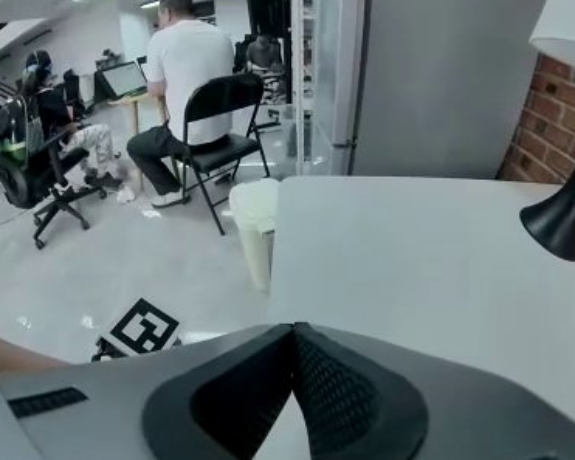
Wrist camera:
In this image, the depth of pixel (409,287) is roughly 0.173 metres.
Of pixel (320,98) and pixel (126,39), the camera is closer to pixel (320,98).
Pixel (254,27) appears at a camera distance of 1.462 metres.
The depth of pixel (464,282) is 0.169 metres.
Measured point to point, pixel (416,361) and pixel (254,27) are 2.179 metres apart.
